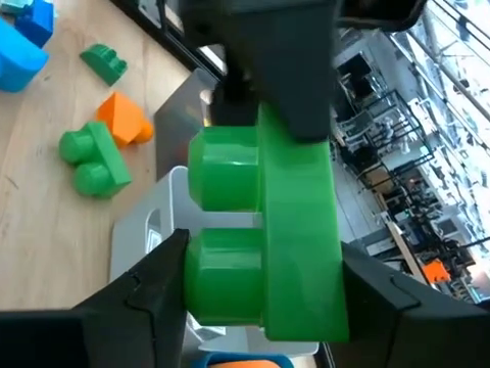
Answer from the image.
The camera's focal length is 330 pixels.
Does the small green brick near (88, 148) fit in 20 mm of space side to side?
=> no
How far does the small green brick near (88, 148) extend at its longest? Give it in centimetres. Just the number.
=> 6.3
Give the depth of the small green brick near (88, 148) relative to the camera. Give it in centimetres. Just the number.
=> 28.1
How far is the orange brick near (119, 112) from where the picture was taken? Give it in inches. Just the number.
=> 12.9
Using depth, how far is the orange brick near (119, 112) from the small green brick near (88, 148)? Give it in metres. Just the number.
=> 0.064
